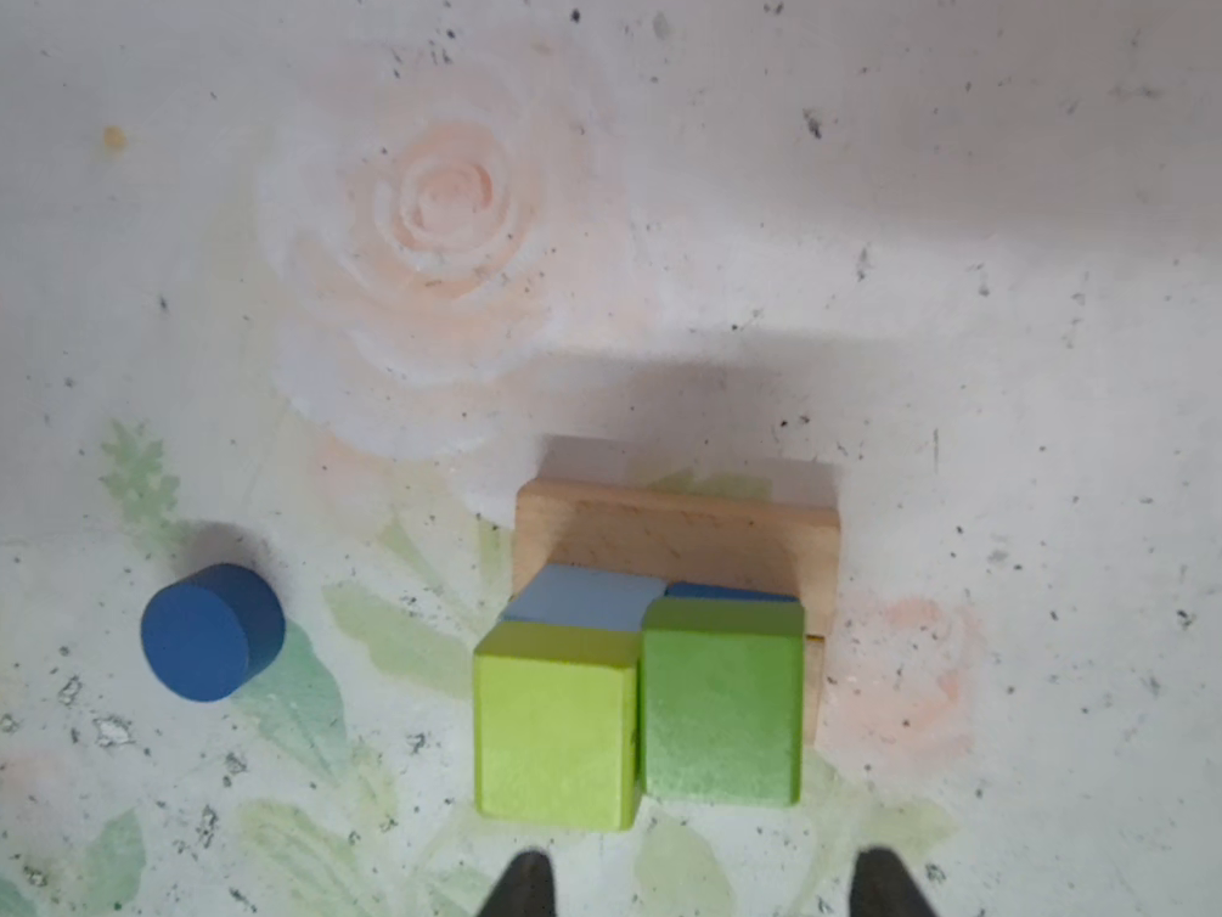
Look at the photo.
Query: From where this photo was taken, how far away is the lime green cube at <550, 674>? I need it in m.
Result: approx. 0.147 m
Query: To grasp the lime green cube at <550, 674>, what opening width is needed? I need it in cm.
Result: approx. 3.0 cm
